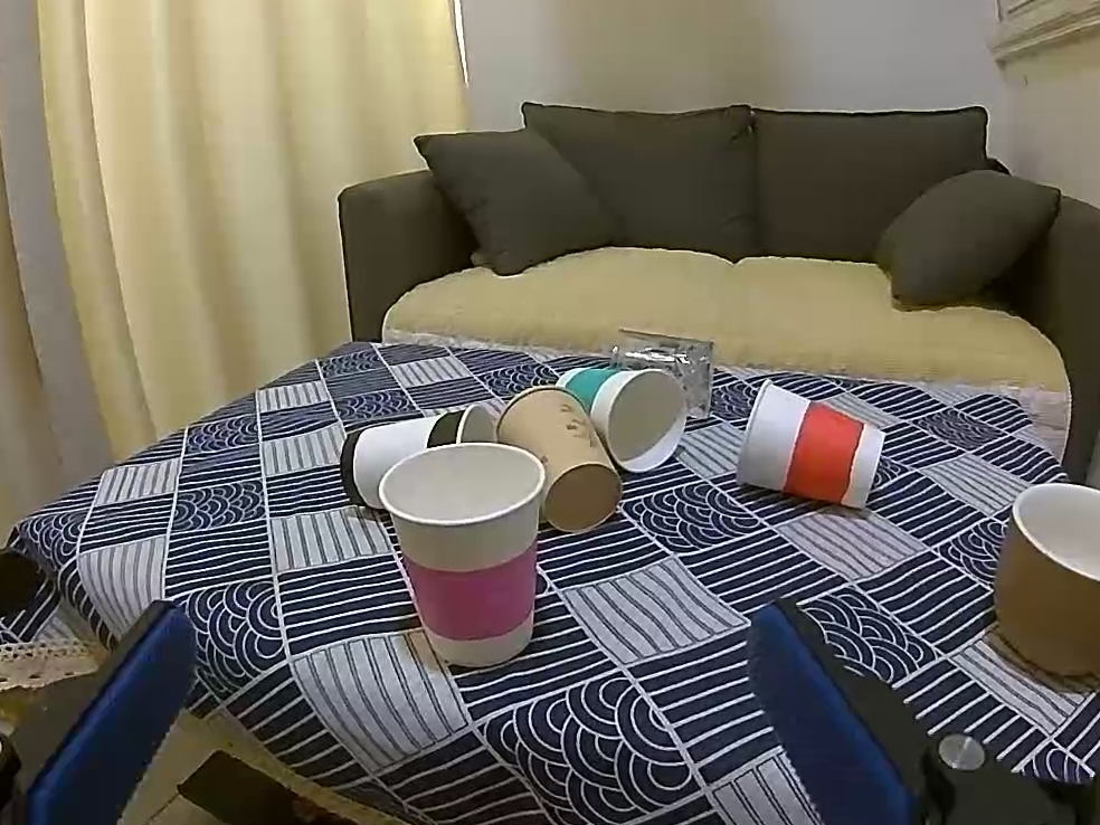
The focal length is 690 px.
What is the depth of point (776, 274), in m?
1.128
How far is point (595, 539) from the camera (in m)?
0.411
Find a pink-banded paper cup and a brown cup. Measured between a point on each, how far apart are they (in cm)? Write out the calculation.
Pink-banded paper cup: at (452, 482), depth ~ 32.4 cm
Brown cup: at (544, 422), depth ~ 43.8 cm
Gap in the image plane ~ 6.3 cm
Depth gap = 43.8 - 32.4 = 11.4 cm
Distance = sqrt(gap in the image plane**2 + depth gap**2) = sqrt(6.3**2 + 11.4**2) = 13.0 cm
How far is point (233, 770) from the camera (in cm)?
70.2
